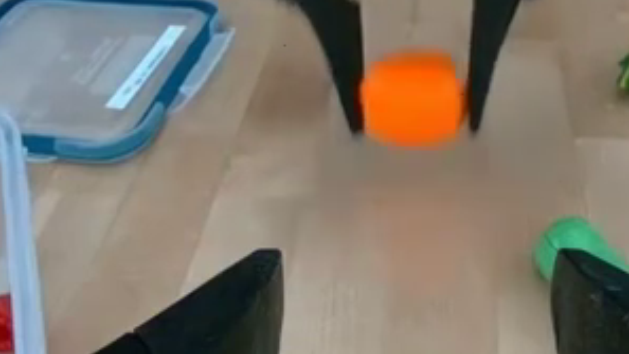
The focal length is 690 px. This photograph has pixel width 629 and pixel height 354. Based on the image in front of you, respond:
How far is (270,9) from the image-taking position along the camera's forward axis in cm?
49.3

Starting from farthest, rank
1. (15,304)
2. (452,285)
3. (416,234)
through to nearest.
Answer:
(416,234) → (452,285) → (15,304)

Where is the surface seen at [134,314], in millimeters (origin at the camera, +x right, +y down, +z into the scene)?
(-77, 60, 303)

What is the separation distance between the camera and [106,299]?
31.1cm

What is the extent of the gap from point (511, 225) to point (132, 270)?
179 millimetres

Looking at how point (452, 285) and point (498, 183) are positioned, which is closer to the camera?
point (452, 285)

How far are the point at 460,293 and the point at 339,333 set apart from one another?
56mm

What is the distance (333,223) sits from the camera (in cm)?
33.5

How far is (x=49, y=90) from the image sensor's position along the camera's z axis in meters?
0.43

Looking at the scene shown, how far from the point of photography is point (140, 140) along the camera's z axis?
38.4 centimetres

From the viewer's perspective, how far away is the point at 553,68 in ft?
1.37

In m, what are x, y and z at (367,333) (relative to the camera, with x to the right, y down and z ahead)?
(0.023, 0.065, 0.287)

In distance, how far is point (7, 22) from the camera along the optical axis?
1.610ft

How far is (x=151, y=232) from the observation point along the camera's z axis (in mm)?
340

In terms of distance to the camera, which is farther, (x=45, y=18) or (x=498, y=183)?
(x=45, y=18)

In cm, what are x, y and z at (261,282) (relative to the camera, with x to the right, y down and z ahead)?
(-0.7, 1.4, 9.0)

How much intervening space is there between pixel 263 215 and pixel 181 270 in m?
0.05

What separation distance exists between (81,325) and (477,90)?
0.20m

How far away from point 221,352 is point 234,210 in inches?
10.86

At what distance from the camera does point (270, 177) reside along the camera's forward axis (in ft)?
1.19

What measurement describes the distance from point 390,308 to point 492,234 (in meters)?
0.07

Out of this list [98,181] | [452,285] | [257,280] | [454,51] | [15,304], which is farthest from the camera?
[454,51]
